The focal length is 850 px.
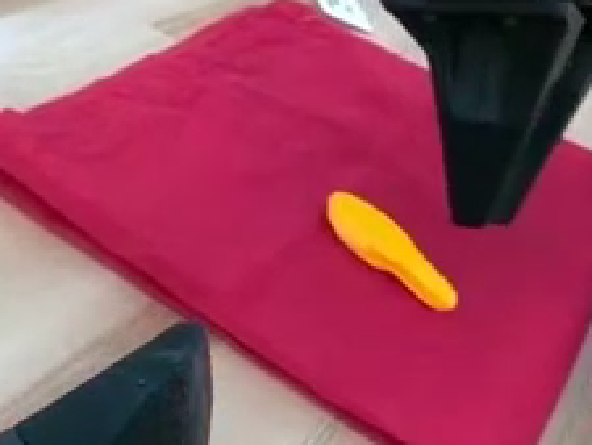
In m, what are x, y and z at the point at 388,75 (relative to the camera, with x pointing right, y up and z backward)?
(0.050, 0.079, -0.452)

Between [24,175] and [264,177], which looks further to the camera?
[264,177]

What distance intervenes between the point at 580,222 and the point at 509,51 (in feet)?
0.541

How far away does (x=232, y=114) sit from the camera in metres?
0.386

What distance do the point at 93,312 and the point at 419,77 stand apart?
245 mm

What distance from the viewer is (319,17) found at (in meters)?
0.480

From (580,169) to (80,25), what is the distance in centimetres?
26.1

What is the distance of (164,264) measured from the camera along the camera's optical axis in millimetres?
299

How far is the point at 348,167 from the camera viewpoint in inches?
15.00

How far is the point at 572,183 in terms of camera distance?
0.421 metres

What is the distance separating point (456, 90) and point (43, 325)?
5.99 inches

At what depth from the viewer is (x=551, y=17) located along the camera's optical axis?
0.242m

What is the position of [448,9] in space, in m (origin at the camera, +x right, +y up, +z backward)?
(0.045, 0.063, -0.248)

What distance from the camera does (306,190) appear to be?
359 millimetres

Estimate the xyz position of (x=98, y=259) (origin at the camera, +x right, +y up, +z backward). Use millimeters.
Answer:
(-70, -13, -306)

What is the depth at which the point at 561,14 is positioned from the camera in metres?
0.240

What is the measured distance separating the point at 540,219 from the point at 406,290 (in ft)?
0.321

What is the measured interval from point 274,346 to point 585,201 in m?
0.200

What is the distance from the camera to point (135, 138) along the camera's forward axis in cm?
35.5
